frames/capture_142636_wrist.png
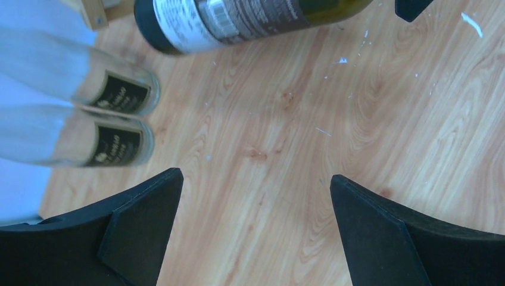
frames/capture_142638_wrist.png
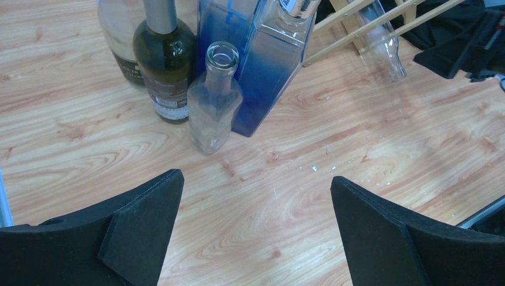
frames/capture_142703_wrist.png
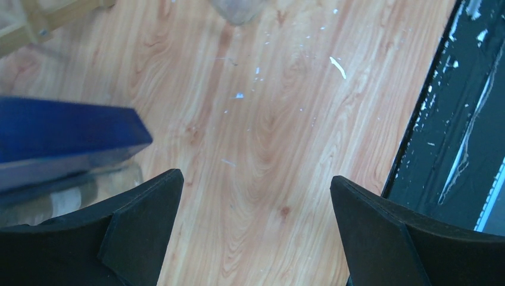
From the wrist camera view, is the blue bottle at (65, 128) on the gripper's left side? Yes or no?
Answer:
yes
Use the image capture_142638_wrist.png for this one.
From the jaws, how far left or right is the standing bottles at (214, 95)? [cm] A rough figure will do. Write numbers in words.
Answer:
left: five centimetres
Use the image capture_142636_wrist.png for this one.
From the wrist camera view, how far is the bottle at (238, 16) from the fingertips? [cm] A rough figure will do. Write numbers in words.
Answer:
twelve centimetres
